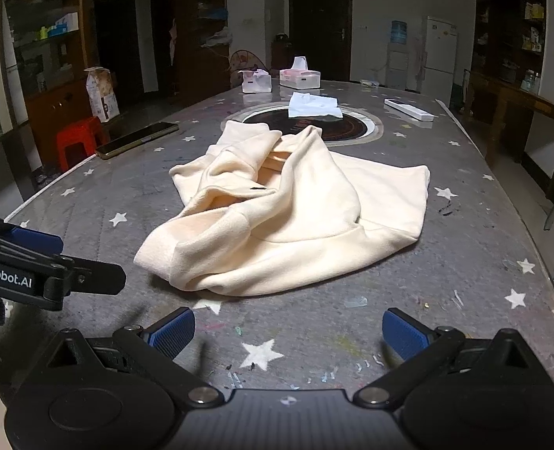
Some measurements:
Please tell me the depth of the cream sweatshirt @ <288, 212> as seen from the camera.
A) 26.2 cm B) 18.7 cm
B
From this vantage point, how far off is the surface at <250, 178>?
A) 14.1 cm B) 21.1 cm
B
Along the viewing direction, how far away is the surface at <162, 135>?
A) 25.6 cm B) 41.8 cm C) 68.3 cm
B
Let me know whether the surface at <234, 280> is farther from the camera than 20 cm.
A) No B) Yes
A
